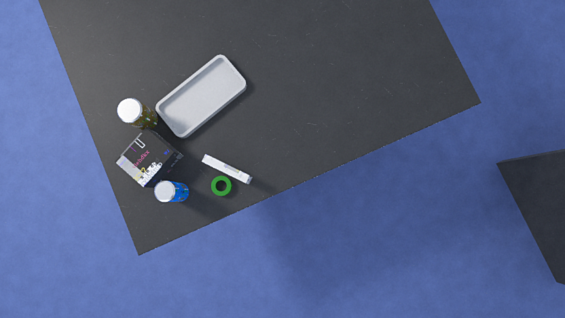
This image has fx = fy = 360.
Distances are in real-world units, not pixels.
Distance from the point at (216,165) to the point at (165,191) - 14.9 centimetres
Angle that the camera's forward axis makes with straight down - 7 degrees
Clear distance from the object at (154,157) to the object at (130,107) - 1.6 centimetres
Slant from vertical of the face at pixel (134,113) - 89 degrees
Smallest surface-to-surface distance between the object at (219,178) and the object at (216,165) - 0.9 centimetres
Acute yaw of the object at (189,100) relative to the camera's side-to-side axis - 40 degrees
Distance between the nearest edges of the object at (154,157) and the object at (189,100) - 3.3 centimetres
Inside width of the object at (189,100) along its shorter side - 10.9 centimetres
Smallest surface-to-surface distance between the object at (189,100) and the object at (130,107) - 0.8 centimetres
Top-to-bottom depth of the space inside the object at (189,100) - 1.5 centimetres
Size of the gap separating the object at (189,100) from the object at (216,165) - 9.0 centimetres
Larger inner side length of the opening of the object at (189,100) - 23.7 centimetres
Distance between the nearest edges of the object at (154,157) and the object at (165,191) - 3.7 centimetres
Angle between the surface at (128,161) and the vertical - 90 degrees
